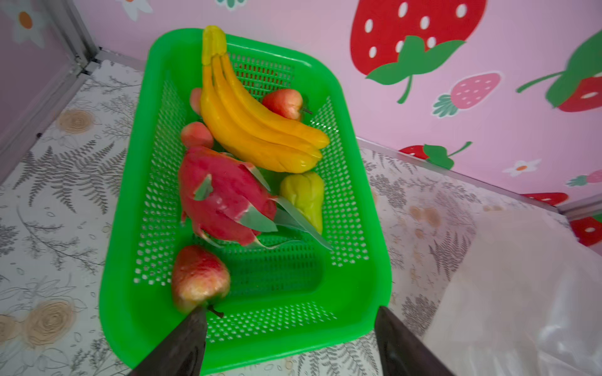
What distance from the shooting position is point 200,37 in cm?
29.3

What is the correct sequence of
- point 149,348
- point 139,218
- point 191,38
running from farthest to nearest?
point 191,38 → point 139,218 → point 149,348

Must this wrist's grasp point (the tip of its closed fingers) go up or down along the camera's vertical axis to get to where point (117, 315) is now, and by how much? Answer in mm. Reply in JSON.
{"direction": "down", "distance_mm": 30}

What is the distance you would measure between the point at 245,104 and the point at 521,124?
0.52m

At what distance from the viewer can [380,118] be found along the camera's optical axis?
0.43 metres

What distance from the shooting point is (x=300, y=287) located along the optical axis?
11.43 inches

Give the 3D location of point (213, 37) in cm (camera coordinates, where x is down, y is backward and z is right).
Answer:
(-18.8, -26.6, -10.0)

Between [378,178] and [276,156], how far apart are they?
230mm

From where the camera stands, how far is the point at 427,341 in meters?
0.32

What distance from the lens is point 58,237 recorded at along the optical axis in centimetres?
23.9

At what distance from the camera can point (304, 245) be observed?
1.033ft

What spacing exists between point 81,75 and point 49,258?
11.01 inches

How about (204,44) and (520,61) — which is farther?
(520,61)

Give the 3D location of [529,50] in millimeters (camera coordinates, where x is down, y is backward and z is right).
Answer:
(-199, -306, 344)

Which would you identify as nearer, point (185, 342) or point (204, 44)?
point (185, 342)

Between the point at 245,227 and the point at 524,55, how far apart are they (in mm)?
461

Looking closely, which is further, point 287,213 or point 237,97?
point 237,97

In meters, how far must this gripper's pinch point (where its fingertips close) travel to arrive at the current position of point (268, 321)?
0.14

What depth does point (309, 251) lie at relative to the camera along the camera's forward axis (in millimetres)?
314

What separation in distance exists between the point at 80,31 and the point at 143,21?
112 millimetres

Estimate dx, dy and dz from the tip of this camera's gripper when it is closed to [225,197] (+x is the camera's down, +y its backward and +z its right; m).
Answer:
(-0.051, -0.121, -0.067)

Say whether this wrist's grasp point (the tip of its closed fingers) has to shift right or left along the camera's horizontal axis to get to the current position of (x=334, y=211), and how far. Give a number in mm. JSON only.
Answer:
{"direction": "right", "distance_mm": 62}

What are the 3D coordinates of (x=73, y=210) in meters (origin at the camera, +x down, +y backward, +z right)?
(0.014, -0.253, -0.264)

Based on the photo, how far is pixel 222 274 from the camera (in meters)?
0.23

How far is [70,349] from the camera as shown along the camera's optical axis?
8.15 inches

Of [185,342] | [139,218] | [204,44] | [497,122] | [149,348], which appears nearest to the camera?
[185,342]

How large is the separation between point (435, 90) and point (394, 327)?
42.3cm
